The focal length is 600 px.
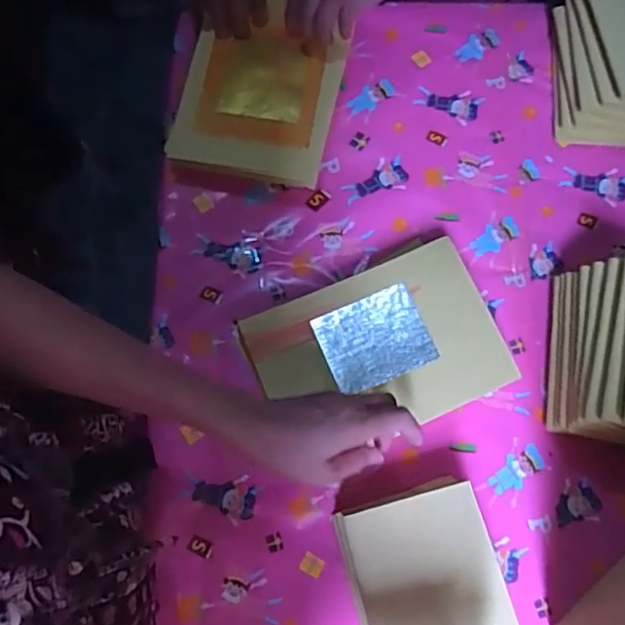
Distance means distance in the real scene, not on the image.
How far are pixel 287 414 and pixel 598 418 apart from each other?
27.9cm

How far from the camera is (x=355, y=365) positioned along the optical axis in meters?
0.58

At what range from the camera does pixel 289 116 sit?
0.65 metres

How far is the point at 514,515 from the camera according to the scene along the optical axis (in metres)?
0.57

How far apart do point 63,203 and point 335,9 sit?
1.09m

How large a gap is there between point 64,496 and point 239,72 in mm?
499

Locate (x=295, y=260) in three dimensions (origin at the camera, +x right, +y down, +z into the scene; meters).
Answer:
(-0.018, -0.056, 0.643)

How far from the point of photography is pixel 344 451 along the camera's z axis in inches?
17.81

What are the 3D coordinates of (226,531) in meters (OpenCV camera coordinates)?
(-0.081, 0.207, 0.572)

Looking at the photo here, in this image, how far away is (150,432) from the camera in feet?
1.93

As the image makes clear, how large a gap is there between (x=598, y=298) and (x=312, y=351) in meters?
0.28

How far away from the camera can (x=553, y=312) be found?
0.62 meters

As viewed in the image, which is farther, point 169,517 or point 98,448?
point 169,517

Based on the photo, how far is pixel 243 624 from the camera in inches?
21.60

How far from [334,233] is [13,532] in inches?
17.52

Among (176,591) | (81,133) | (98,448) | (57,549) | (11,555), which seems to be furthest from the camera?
(81,133)

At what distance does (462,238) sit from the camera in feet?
2.12

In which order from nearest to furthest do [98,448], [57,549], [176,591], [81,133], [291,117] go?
[57,549]
[98,448]
[176,591]
[291,117]
[81,133]

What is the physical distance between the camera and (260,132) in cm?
64.7

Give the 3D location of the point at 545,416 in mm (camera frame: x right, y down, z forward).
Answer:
(233, 104, 586)

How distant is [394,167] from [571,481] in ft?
1.24

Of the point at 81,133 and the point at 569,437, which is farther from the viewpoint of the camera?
the point at 81,133

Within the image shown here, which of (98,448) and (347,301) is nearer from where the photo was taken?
(98,448)
